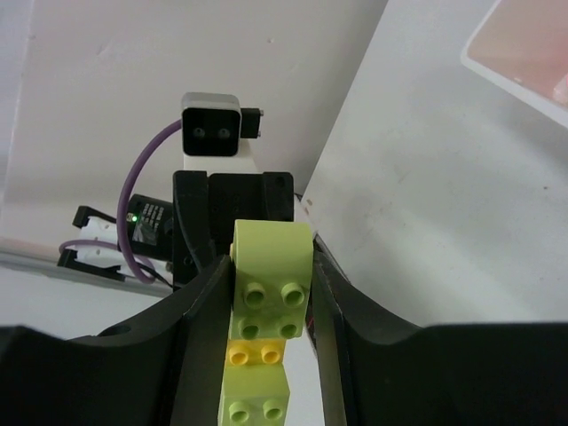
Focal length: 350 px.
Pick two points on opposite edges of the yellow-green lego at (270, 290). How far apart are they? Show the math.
True span: about 5.1 cm
Edges: (269, 338), (273, 222)
Apparent span = sqrt((273 - 269)^2 + (338 - 222)^2) = 116 px
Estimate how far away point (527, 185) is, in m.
0.29
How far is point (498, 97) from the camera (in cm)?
34.6
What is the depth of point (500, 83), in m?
0.23
